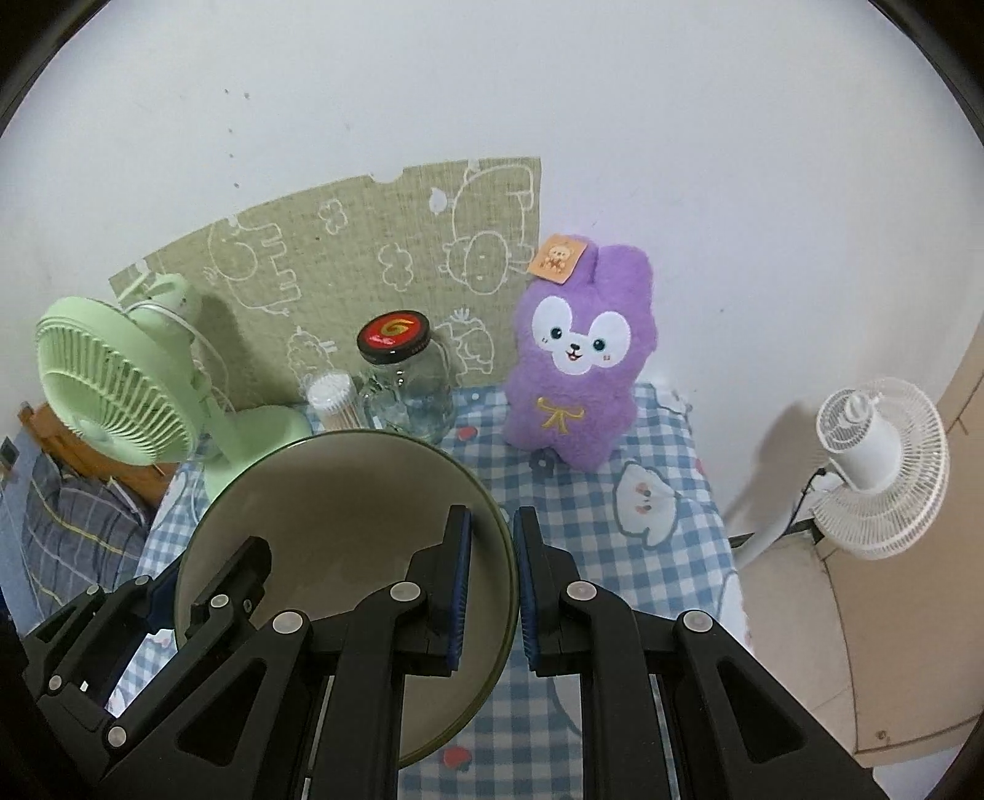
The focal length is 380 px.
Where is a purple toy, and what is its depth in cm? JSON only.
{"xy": [585, 334], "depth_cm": 31.5}
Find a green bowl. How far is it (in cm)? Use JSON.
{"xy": [343, 506], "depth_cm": 15.6}
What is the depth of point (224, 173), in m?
0.25
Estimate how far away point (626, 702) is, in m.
0.05
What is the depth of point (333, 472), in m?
0.15
